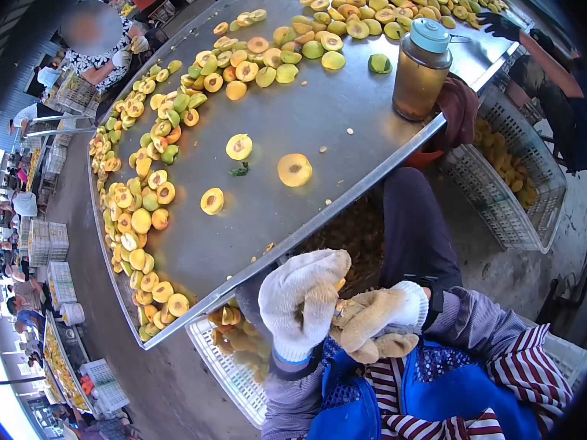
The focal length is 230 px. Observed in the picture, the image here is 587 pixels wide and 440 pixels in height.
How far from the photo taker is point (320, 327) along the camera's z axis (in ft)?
0.583

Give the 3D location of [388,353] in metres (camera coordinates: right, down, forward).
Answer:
(0.099, 0.136, 0.186)

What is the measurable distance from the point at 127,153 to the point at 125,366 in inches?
69.52

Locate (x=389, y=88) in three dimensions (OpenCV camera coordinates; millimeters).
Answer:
(242, -323, 450)

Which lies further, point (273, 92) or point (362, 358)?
point (273, 92)

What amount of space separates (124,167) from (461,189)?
1.361 metres

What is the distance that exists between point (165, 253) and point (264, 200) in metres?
0.366

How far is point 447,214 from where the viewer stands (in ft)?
2.457

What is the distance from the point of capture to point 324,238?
0.765 metres

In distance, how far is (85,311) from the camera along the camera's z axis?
4.674 feet

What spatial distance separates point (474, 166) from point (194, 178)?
889 millimetres

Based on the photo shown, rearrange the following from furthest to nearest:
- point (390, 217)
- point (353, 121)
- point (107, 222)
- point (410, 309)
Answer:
1. point (107, 222)
2. point (353, 121)
3. point (390, 217)
4. point (410, 309)

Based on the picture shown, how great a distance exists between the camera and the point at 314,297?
162 mm

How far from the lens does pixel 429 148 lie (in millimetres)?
644

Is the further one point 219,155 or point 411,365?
point 219,155

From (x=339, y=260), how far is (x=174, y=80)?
0.955 metres

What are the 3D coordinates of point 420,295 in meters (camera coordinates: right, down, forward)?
(0.148, 0.086, 0.220)

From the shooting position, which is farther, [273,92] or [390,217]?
[273,92]

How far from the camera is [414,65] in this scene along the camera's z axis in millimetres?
260

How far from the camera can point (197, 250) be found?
1.808 ft

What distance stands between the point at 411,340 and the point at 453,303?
0.092 metres

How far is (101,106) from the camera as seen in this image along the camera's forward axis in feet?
2.535

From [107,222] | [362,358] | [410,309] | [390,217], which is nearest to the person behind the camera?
[362,358]
